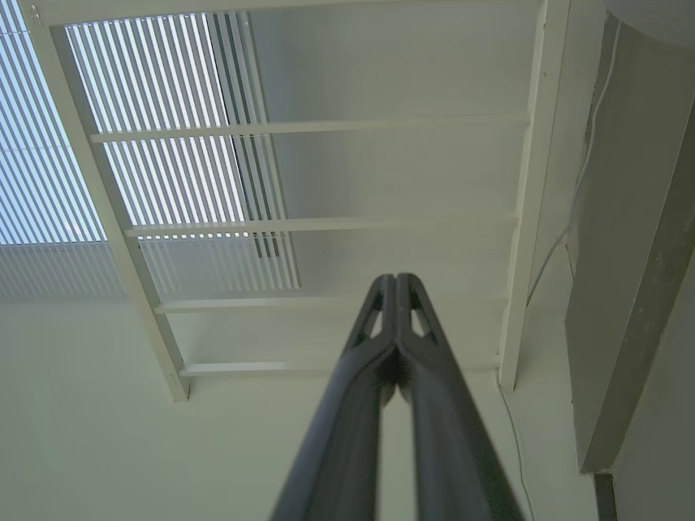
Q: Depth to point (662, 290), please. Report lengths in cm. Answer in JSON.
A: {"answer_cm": 63.8}
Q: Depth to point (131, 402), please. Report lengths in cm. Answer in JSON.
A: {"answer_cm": 110.6}
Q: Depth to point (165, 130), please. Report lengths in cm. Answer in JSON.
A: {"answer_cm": 77.2}
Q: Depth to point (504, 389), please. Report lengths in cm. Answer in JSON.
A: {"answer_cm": 95.9}
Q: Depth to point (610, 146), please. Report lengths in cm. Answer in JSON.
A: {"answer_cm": 71.8}
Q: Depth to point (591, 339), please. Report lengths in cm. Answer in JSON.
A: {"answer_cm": 82.7}
